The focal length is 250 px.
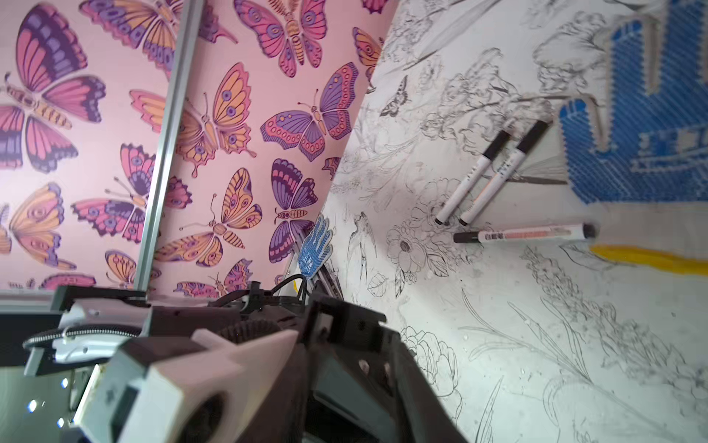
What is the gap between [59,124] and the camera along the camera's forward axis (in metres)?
0.488

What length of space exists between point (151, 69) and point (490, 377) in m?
0.749

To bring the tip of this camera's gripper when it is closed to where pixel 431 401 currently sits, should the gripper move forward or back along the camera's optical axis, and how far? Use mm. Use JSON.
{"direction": "back", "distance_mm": 29}

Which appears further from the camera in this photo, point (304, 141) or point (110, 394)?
point (304, 141)

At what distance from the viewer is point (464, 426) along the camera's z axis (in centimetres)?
29.3

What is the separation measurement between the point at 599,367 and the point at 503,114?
268 millimetres

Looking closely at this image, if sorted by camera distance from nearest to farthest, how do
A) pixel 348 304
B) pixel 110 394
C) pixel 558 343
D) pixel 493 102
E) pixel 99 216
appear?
pixel 110 394 → pixel 348 304 → pixel 558 343 → pixel 493 102 → pixel 99 216

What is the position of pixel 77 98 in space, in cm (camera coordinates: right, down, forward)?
(-52.3, -21.3, 48.3)

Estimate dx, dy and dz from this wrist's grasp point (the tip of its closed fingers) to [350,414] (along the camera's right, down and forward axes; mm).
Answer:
(2, 37, 22)

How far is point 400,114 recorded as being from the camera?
0.492 m

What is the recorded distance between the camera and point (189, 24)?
479 millimetres

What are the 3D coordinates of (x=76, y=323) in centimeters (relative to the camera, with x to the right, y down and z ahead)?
(-31.0, 11.5, 28.5)

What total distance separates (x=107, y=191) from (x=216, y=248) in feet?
0.870

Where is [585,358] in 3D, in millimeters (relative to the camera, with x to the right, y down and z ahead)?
(211, 118, 221)

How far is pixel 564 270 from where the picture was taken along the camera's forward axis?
243mm

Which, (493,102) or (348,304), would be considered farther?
(493,102)

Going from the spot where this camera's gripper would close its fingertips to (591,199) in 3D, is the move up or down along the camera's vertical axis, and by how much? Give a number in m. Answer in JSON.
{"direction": "up", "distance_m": 0.064}

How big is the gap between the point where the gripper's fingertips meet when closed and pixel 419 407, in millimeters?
36

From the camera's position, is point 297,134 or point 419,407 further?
point 297,134

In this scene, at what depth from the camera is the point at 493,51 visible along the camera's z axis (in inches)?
13.77

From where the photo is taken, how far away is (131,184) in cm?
57.4

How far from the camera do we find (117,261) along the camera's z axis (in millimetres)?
631

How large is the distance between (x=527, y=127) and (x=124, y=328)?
51.5 cm

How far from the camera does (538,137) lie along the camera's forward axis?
278 millimetres

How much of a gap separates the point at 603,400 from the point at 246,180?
70.8 cm

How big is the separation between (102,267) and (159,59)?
1.610 ft

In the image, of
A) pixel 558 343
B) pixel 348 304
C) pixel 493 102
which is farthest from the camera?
pixel 493 102
